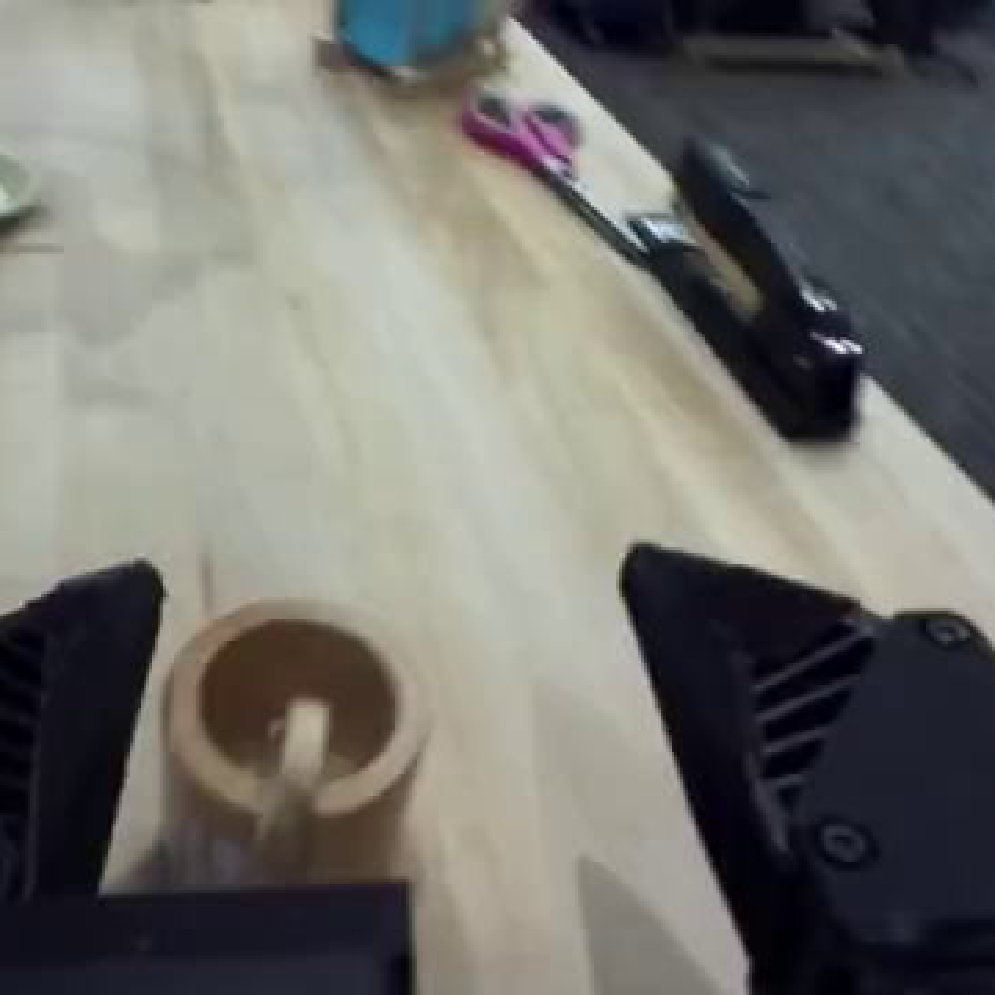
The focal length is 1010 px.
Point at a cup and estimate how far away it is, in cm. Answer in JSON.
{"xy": [333, 722], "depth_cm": 24.8}
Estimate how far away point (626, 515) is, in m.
0.373
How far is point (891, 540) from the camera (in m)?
0.385
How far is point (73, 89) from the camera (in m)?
0.596
